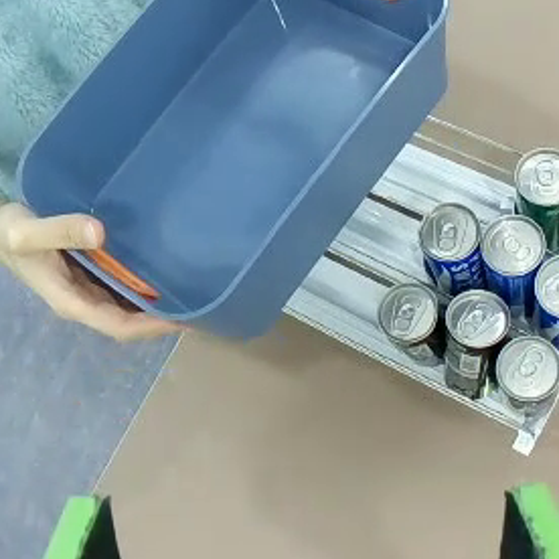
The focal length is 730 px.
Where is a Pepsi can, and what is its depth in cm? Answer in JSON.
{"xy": [450, 229], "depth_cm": 58.3}
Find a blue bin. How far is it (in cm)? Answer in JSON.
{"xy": [242, 118], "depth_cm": 59.8}
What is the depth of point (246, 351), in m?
0.754
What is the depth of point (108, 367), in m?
1.822
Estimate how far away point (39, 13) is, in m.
0.579
